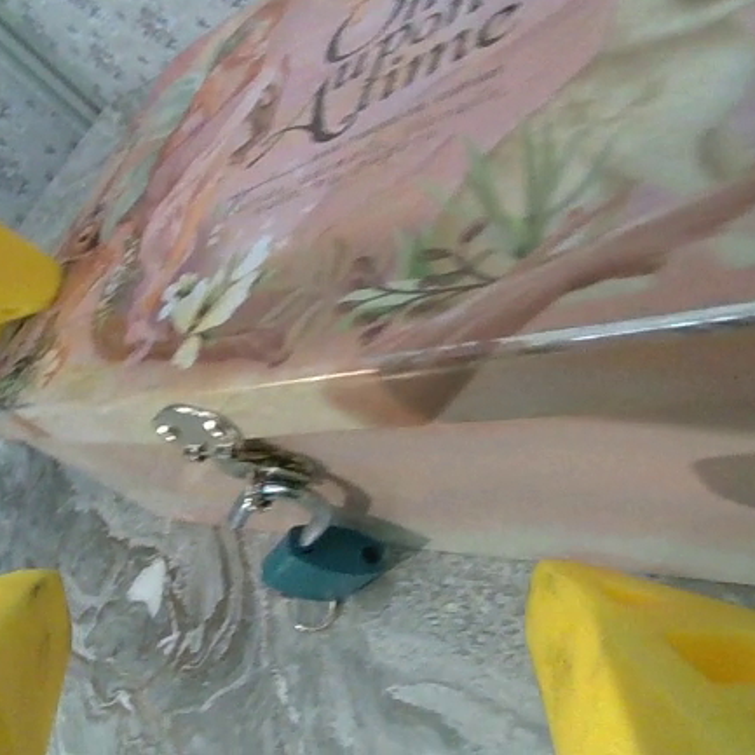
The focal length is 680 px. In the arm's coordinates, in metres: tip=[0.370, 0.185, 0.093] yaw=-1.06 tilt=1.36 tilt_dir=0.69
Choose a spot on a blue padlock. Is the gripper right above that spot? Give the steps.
Blue padlock: pixel (323, 564)
Going straight down, the gripper lands at: (529, 738)
Error right in the image ≈ -0.033 m
Error up in the image ≈ 0.041 m
Image right, in the arm's axes = (cos(yaw), sin(yaw)) = (cos(-1.06), sin(-1.06)) = (0.489, -0.872)
Image up, in the arm's axes = (-sin(yaw), cos(yaw)) = (0.872, 0.489)
Move = error right × image right + error up × image up = -0.033 × (0.489, -0.872) + 0.041 × (0.872, 0.489) = (0.020, 0.049) m
Goal = tip + move = (0.370, 0.185) + (0.020, 0.049) = (0.390, 0.234) m
Distance to move = √(0.020² + 0.049²) = 0.053 m
Lined up (within 0.02 m)? 0.053 ≥ 0.02, so no
